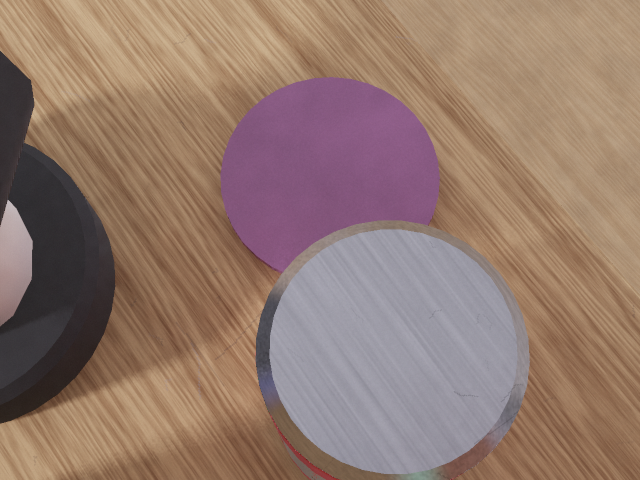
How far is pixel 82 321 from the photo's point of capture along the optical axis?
0.340 m

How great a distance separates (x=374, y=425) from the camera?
0.250 meters

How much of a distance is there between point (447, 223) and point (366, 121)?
0.174 ft

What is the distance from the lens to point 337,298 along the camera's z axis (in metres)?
0.260

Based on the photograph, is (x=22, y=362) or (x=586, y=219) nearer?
(x=22, y=362)

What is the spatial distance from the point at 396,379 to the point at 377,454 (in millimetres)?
20

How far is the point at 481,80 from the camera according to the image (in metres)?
1.369

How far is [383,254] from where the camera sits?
0.264m

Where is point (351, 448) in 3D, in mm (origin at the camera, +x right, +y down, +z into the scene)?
(8, 54, 249)

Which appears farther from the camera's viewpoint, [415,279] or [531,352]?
[531,352]

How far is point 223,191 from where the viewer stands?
0.383 m

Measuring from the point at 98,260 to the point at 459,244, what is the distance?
0.143 m

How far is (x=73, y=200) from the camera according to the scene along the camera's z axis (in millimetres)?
350

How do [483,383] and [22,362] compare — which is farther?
[22,362]

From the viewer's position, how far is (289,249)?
37.6cm

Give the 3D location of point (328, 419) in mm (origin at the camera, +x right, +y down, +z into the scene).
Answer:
(2, 47, 251)
